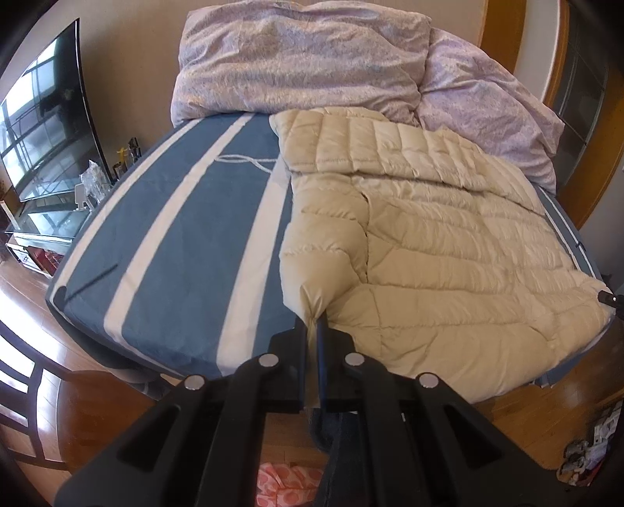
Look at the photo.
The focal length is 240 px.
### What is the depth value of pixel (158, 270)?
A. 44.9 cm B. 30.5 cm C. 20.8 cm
C

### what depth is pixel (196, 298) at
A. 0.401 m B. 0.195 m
B

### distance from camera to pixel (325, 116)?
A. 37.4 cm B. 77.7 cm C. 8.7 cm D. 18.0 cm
A

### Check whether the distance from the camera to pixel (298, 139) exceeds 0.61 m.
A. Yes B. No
B

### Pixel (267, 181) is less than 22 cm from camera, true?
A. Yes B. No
B

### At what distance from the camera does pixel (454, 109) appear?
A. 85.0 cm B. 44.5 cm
B

